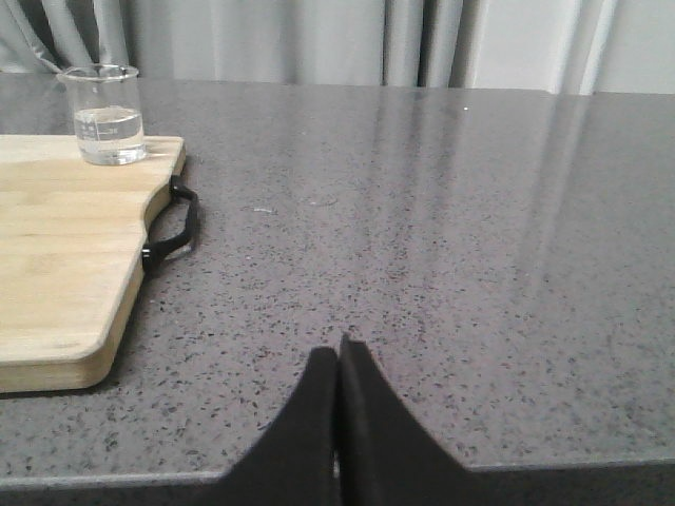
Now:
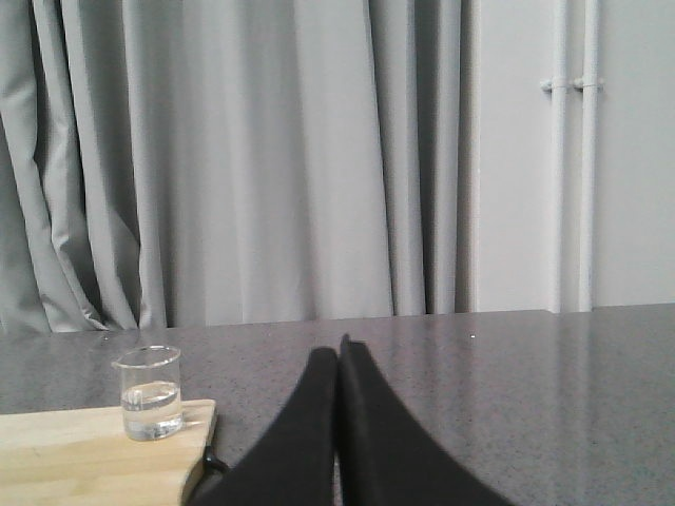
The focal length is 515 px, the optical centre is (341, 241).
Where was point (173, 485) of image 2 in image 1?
[134, 203]
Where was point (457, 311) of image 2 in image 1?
[451, 84]
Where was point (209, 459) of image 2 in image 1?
[176, 187]
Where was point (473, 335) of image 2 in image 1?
[464, 108]
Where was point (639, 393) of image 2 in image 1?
[631, 166]
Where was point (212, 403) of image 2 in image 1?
[180, 140]
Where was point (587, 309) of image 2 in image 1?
[588, 93]
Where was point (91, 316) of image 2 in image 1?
[43, 56]
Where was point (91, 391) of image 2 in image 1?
[46, 125]
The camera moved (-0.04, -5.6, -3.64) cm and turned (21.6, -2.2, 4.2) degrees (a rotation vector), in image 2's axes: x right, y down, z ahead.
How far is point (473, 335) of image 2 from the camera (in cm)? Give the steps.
In image 1: (464, 108)
Lens distortion: small
Without the rotation = (464, 108) rotated by (-21.6, 2.2, -4.2) degrees = (479, 296)
Parallax in y = 296 − 335 = -39 px
Pixels from centre = 296 − 241 = 55 px
Depth = (focal length × move down − pixels from centre × move ahead) ÷ parallax = (515 × (-5.6) − 55 × (-3.64)) ÷ (-39) = (-2884 − (-200.2)) ÷ (-39) = -2683.8 ÷ (-39) = 68.8 cm
